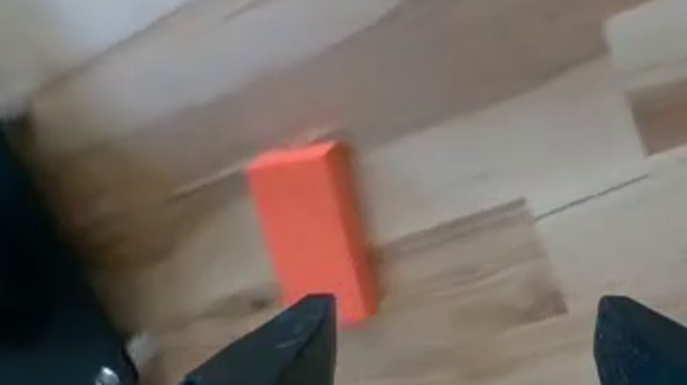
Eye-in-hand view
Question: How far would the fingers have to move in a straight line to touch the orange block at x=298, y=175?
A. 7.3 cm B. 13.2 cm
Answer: B. 13.2 cm

